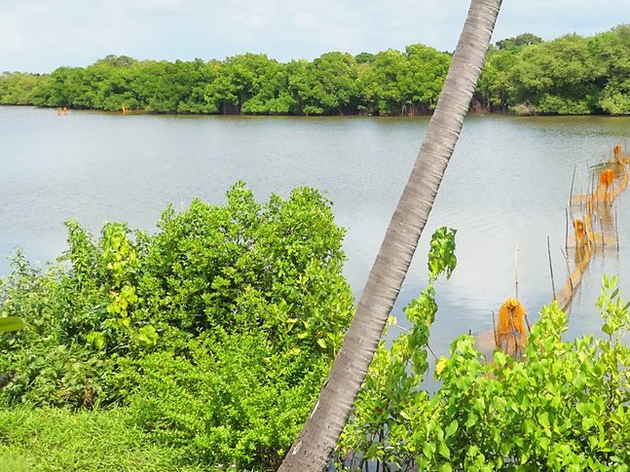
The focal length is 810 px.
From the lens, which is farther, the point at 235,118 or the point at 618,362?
the point at 235,118

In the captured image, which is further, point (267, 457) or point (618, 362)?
point (267, 457)

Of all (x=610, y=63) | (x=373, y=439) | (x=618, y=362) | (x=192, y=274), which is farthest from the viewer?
(x=610, y=63)

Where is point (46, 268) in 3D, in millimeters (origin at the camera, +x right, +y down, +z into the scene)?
(-3135, 327, 10296)

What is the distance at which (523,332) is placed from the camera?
835cm

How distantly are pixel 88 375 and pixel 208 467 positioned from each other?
2284 mm

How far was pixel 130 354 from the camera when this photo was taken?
8.83 meters

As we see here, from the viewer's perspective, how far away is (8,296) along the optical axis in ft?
29.6

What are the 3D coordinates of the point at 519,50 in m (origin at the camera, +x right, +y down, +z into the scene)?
(19.87, -18.04, 75.90)

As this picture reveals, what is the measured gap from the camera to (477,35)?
16.2 feet

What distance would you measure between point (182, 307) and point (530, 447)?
4.15 m

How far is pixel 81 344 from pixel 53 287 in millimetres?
691

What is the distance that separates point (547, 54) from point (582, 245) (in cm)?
5518

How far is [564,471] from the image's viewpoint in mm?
5057

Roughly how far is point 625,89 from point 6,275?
60685mm

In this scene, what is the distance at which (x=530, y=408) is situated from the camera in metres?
5.12

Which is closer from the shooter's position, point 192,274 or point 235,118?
point 192,274

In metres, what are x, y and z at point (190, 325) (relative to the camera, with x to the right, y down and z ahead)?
(-1.20, 0.85, 8.49)

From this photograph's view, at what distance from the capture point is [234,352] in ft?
23.2

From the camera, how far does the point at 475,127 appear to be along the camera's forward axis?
5617cm

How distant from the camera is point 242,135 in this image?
51.8 m

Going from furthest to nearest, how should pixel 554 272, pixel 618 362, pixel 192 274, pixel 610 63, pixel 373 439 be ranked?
pixel 610 63
pixel 554 272
pixel 192 274
pixel 373 439
pixel 618 362

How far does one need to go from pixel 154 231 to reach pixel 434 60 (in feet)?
207
